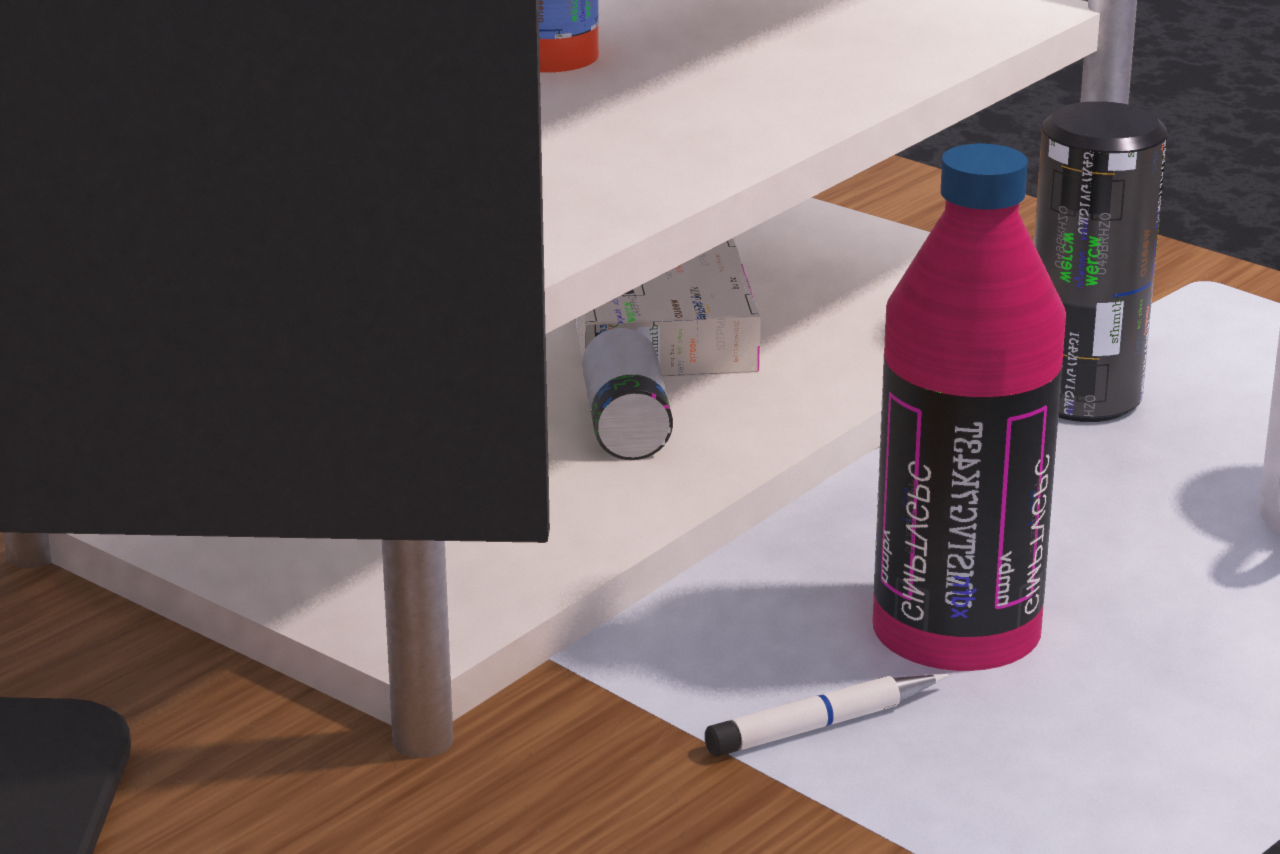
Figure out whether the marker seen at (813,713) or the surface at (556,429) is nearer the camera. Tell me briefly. The marker seen at (813,713), it seems.
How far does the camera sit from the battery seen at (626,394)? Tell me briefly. Estimated at 1.10 m.
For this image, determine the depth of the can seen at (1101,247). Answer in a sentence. Its depth is about 1.14 m.
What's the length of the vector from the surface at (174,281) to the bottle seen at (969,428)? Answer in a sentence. I'd say 0.31 m.
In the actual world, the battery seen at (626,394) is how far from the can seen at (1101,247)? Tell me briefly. About 0.22 m apart.
